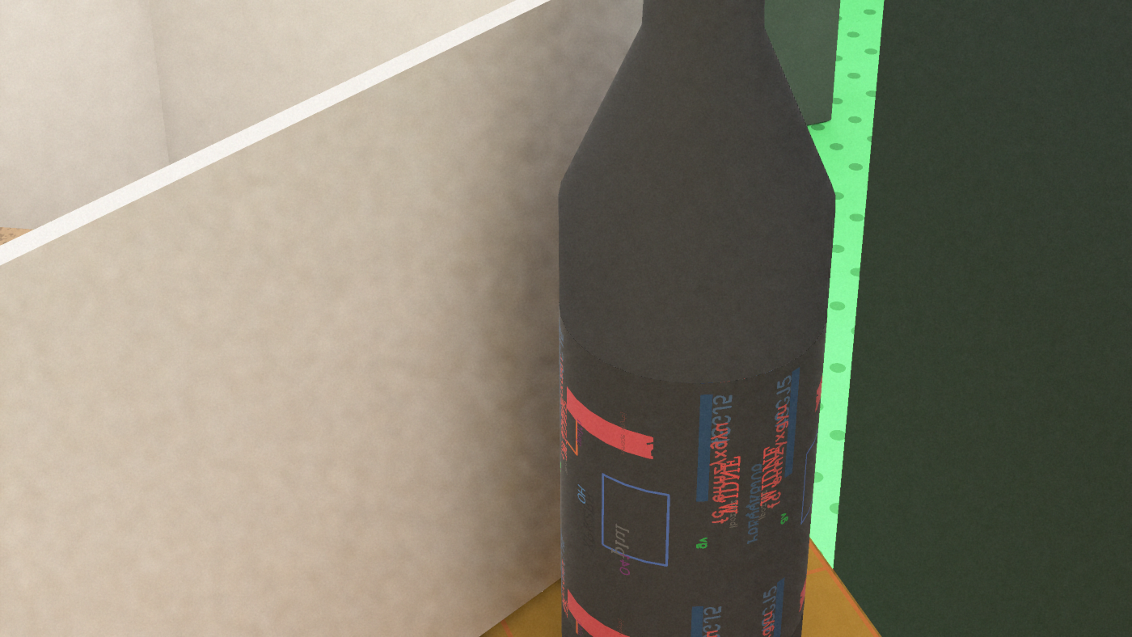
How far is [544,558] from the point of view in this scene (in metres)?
0.719

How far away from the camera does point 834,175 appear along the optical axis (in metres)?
2.176

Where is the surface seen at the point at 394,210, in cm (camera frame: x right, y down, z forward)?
(-4.7, -3.0, 58.9)

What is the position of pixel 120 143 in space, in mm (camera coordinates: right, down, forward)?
(-177, -69, 845)

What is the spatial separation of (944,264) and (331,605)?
2.120ft

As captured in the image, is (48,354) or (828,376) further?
(828,376)

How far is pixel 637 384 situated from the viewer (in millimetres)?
580

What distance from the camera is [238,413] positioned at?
0.575 m

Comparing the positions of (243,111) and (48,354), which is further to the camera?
(243,111)

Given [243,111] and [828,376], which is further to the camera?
[828,376]

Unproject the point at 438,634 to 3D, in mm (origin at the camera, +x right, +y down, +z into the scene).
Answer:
(-41, 102, 689)

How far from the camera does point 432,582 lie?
675mm

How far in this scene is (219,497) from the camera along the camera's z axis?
58.3 centimetres

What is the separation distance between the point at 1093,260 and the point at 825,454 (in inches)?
30.04

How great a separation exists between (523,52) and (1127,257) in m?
0.511

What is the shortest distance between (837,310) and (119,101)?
1.224m

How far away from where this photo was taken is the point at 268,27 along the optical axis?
77.7 cm

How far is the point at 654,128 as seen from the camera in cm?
55.0

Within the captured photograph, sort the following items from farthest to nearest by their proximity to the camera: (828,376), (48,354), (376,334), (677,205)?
(828,376)
(376,334)
(677,205)
(48,354)

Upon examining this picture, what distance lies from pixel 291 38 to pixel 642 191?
25.5 cm

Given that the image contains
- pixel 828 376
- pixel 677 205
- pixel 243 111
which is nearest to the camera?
pixel 677 205

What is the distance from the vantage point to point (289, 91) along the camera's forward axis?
0.785 metres
